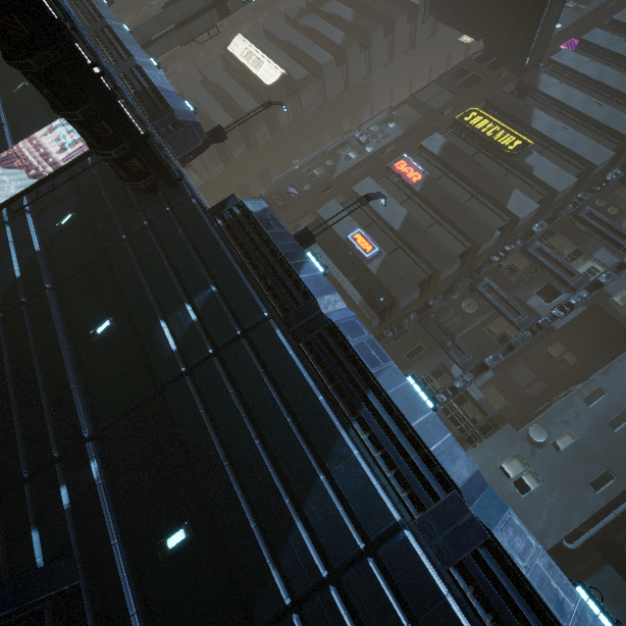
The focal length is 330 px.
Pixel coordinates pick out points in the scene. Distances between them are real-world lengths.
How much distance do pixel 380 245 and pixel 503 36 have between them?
66.5ft

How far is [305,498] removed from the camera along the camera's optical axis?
7388 millimetres

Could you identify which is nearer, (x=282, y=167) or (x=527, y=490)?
(x=527, y=490)

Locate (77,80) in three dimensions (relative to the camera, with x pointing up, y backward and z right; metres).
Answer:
(6.45, -9.00, -6.51)

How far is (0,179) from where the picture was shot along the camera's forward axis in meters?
14.9

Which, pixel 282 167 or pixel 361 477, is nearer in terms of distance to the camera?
pixel 361 477

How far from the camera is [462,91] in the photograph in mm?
26570

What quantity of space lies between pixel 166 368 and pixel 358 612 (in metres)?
7.26

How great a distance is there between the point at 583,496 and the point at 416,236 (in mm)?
16184

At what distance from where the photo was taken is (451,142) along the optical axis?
920 inches

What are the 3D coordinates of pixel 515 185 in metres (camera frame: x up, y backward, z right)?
(8.23, -20.99, 13.03)

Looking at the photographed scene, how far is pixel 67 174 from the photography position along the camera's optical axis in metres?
14.2

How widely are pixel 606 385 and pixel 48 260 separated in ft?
90.6

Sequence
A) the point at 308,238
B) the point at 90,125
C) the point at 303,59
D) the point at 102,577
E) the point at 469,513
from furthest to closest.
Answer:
the point at 303,59 > the point at 308,238 > the point at 90,125 > the point at 102,577 > the point at 469,513

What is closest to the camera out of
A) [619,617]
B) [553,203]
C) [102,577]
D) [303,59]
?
[102,577]

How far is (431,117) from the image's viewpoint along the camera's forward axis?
26632 millimetres

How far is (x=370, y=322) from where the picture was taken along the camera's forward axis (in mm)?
19230

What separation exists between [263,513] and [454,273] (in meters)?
18.0

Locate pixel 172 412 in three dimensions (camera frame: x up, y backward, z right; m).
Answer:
(-2.68, -8.79, -3.77)

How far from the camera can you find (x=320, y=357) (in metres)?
9.33

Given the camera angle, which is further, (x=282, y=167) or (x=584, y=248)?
(x=282, y=167)

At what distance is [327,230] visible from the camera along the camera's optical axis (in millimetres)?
22407

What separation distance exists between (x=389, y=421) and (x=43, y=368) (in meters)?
10.8
